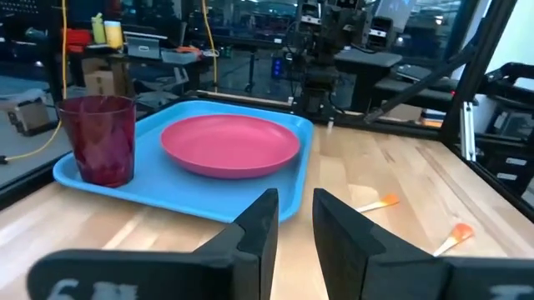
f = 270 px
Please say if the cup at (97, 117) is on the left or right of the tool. For the cup at (97, 117), it's left.
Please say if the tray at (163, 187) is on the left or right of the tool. For the tray, it's left.
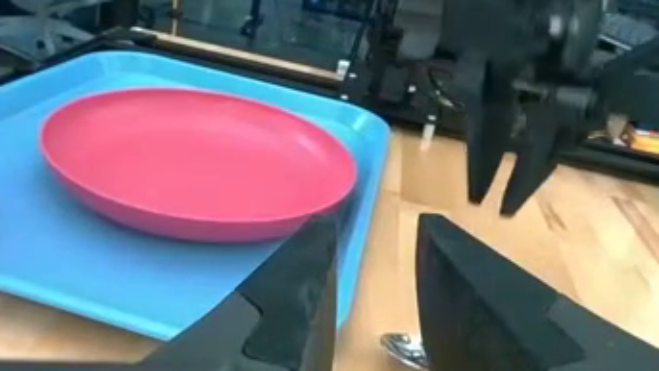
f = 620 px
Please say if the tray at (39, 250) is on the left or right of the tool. For the tray, it's left.
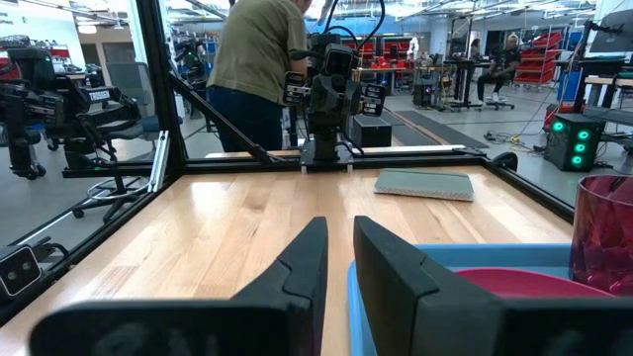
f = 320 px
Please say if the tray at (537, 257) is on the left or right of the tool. For the tray at (537, 257), it's right.
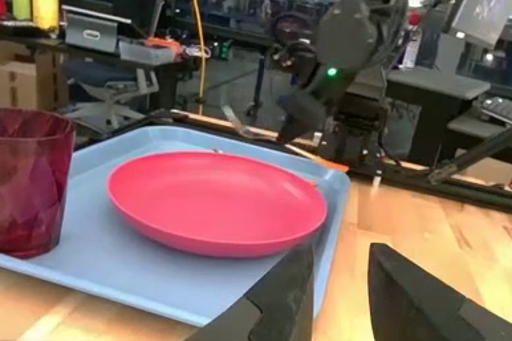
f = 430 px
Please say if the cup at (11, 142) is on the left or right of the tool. For the cup at (11, 142), it's left.
